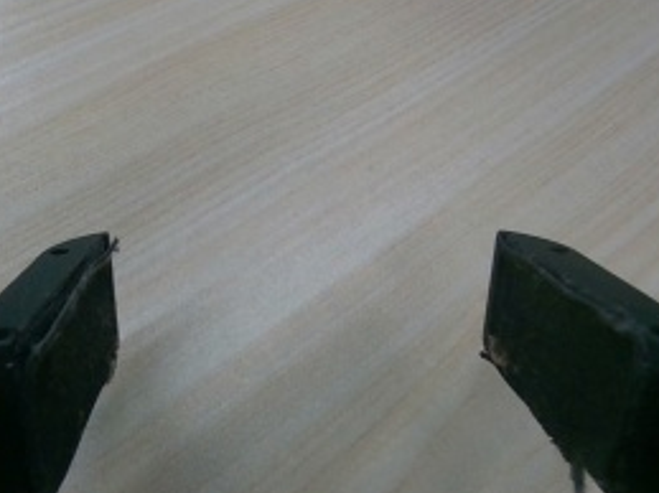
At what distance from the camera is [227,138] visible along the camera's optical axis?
0.143 meters

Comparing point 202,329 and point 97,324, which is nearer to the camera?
point 97,324

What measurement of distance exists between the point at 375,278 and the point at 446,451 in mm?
40

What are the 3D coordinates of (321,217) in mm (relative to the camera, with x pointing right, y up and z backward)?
(-2, 7, -138)

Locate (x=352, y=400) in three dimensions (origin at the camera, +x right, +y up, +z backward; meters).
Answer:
(0.004, -0.033, -0.120)

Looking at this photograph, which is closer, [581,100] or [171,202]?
[171,202]

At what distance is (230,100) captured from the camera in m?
0.149

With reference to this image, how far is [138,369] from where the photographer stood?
0.371 feet

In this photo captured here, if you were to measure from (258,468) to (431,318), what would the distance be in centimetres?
5.1

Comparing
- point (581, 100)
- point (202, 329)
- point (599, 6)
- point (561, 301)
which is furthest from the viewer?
point (599, 6)

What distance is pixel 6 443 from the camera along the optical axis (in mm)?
62

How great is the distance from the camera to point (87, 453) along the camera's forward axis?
0.104 m

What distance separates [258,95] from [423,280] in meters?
0.067

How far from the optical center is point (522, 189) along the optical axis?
0.154 metres

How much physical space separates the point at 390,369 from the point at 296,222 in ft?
0.135

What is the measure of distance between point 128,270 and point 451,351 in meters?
0.075

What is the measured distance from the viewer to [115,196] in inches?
5.10

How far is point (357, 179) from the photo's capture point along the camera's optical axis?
146 mm

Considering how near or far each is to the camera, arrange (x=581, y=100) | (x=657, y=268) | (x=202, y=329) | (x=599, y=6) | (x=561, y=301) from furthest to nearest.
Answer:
(x=599, y=6) → (x=581, y=100) → (x=657, y=268) → (x=202, y=329) → (x=561, y=301)

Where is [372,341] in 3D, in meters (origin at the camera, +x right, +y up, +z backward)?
(0.009, -0.021, -0.127)

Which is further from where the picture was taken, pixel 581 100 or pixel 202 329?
pixel 581 100

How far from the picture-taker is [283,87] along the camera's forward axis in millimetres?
155

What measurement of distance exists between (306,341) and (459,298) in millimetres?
38
